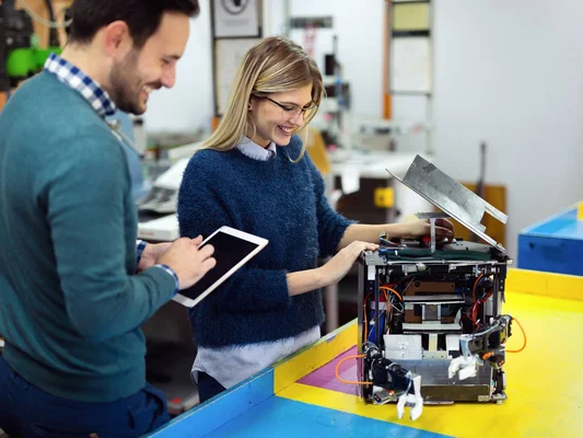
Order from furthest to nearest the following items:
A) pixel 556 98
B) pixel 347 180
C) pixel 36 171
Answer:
pixel 556 98 → pixel 347 180 → pixel 36 171

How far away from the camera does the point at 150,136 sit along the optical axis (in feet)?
16.7

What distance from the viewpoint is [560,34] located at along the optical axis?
482 cm

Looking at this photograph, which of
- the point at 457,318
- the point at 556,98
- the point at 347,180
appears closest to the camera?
the point at 457,318

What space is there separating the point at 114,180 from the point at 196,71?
481 centimetres

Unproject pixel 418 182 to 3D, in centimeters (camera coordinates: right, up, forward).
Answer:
(25, 7, 144)

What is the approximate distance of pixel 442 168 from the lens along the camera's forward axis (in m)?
5.44

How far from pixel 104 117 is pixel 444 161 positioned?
450cm

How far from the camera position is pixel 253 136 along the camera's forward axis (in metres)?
1.66

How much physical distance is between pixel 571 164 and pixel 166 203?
2.91m

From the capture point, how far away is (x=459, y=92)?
5260mm

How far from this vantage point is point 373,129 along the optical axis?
4924 millimetres

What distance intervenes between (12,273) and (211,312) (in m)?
0.58

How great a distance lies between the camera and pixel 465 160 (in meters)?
5.31

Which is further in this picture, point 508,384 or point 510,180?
point 510,180

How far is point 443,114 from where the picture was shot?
5356mm

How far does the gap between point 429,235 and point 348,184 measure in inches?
96.6

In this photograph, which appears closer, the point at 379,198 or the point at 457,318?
the point at 457,318

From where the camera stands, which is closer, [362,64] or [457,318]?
[457,318]

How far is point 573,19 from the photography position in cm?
477

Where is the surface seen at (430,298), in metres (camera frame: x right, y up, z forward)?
(0.27, -0.15, 1.43)

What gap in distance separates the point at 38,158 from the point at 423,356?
0.81m

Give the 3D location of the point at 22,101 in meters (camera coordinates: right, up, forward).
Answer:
(-0.40, 0.17, 1.08)
